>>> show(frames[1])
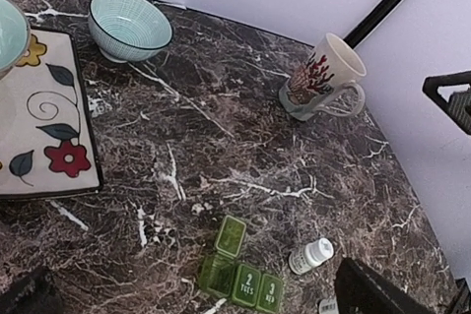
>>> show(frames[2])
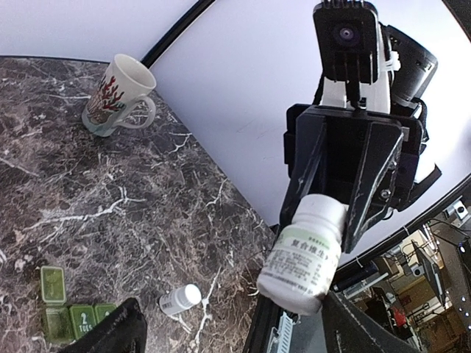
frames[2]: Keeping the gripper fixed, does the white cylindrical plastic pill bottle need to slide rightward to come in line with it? Yes.
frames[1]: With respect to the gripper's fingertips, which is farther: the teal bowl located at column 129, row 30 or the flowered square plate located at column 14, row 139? The teal bowl.
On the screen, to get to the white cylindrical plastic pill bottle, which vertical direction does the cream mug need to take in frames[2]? Down.
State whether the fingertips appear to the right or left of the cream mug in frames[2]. Right.
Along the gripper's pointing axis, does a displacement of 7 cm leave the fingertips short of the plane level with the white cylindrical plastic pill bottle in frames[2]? Yes.
